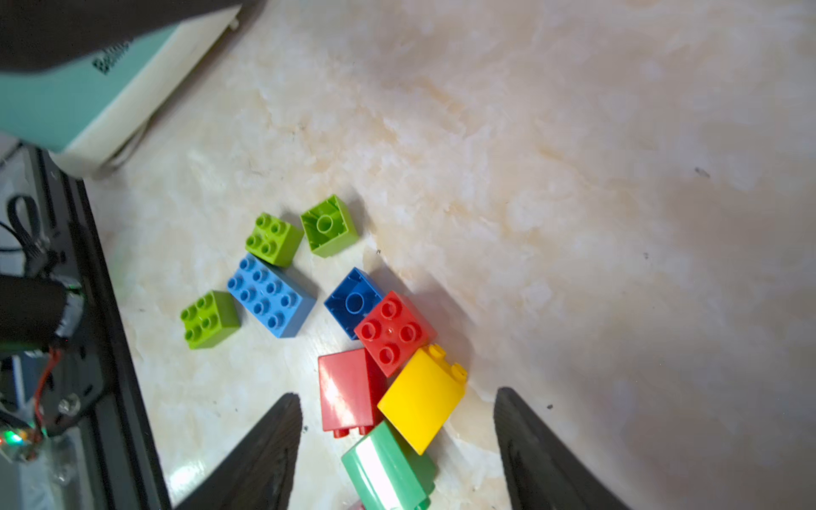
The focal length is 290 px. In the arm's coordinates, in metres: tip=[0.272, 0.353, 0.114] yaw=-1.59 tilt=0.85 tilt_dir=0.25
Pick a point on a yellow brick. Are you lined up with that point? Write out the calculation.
Yellow brick: at (426, 392)
Where the gripper would land if it went straight down: (433, 389)
Offset right in the image ~ -0.004 m
Offset up in the image ~ -0.001 m
Image right, in the arm's axes = (cos(yaw), sin(yaw)) = (cos(-1.59), sin(-1.59)) = (-0.019, -1.000)
Image up, in the arm's axes = (-sin(yaw), cos(yaw)) = (1.000, -0.019)
Move = offset right * image right + offset up * image up = -0.004 * (-0.019, -1.000) + (-0.001) * (1.000, -0.019) = (-0.001, 0.004) m
Target = tip + move = (0.272, 0.353) + (-0.001, 0.004) = (0.271, 0.357) m
Distance to move = sqrt((-0.001)**2 + 0.004**2) = 0.004 m
Lined up (within 0.02 m)? 0.004 < 0.02, so yes
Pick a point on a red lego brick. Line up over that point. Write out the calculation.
Red lego brick: at (392, 332)
Where the gripper would land if it went straight down: (433, 389)
Offset right in the image ~ -0.021 m
Offset up in the image ~ 0.028 m
Image right, in the arm's axes = (cos(yaw), sin(yaw)) = (cos(-1.59), sin(-1.59)) = (-0.019, -1.000)
Image up, in the arm's axes = (-sin(yaw), cos(yaw)) = (1.000, -0.019)
Move = offset right * image right + offset up * image up = -0.021 * (-0.019, -1.000) + 0.028 * (1.000, -0.019) = (0.028, 0.020) m
Target = tip + move = (0.272, 0.353) + (0.028, 0.020) = (0.300, 0.373) m
Distance to move = sqrt(0.028**2 + 0.020**2) = 0.034 m
Lined up before the move (within 0.02 m)? 0.034 >= 0.02, so no
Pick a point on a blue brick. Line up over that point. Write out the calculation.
Blue brick: at (276, 300)
Where the gripper would land if it went straight down: (433, 389)
Offset right in the image ~ -0.114 m
Offset up in the image ~ 0.051 m
Image right, in the arm's axes = (cos(yaw), sin(yaw)) = (cos(-1.59), sin(-1.59)) = (-0.019, -1.000)
Image up, in the arm's axes = (-sin(yaw), cos(yaw)) = (1.000, -0.019)
Move = offset right * image right + offset up * image up = -0.114 * (-0.019, -1.000) + 0.051 * (1.000, -0.019) = (0.053, 0.113) m
Target = tip + move = (0.272, 0.353) + (0.053, 0.113) = (0.325, 0.466) m
Distance to move = sqrt(0.053**2 + 0.113**2) = 0.125 m
Lined up before the move (within 0.02 m)? 0.125 >= 0.02, so no
